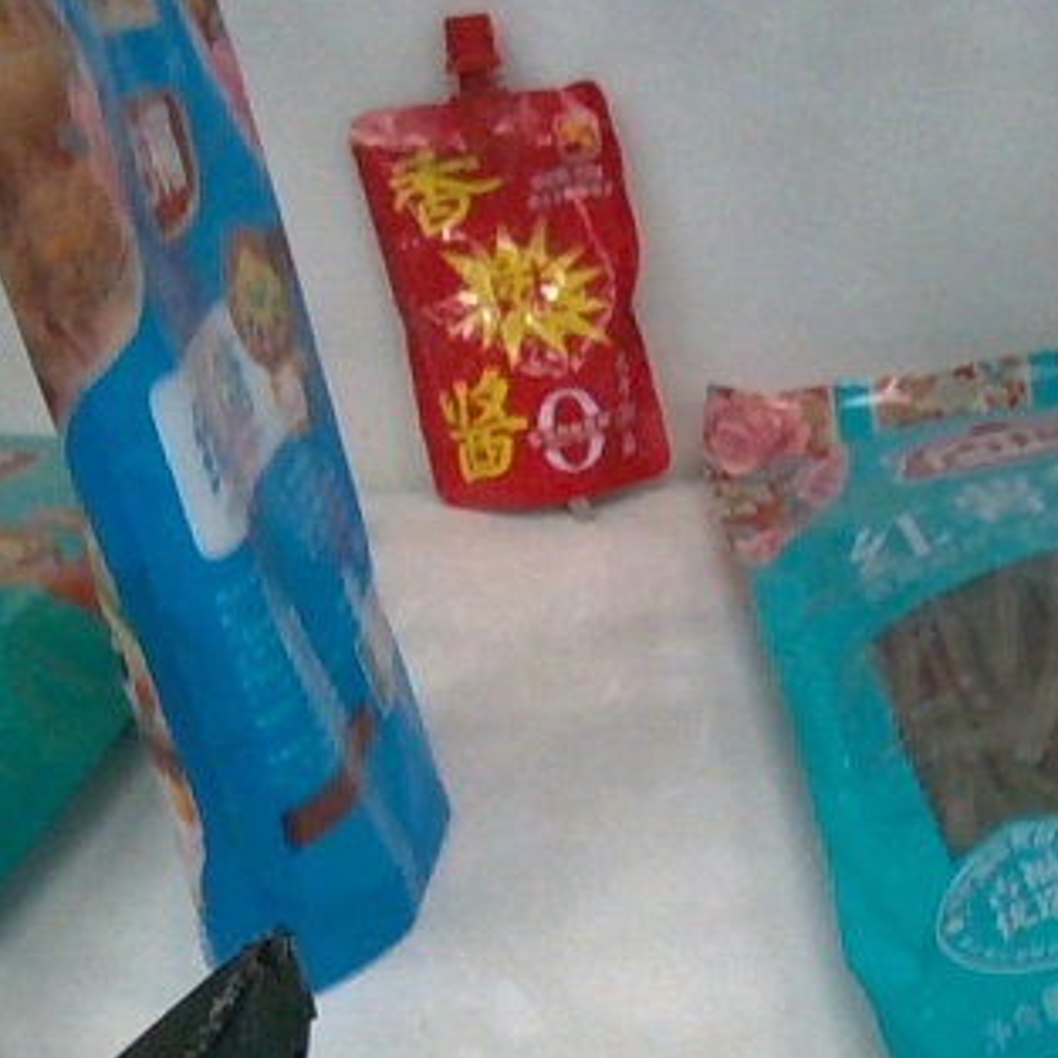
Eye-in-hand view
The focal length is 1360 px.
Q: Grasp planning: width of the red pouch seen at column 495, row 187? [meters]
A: 0.093m
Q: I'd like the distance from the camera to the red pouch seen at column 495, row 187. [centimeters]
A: 49.2cm
